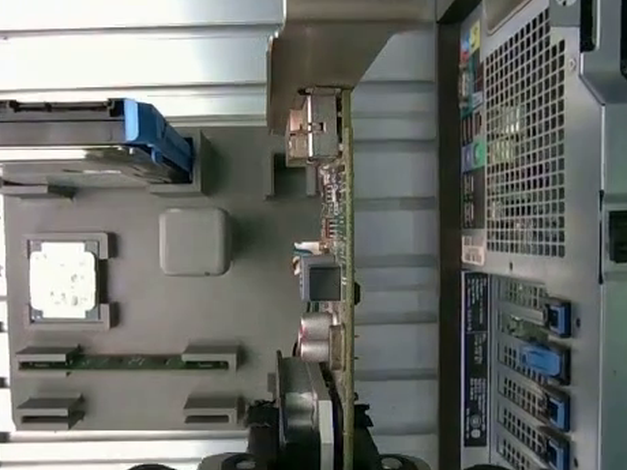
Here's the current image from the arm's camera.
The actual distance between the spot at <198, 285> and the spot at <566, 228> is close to 22.8 centimetres.
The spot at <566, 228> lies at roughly 23.5 centimetres from the camera.
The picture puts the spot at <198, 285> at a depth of 36.2 centimetres.
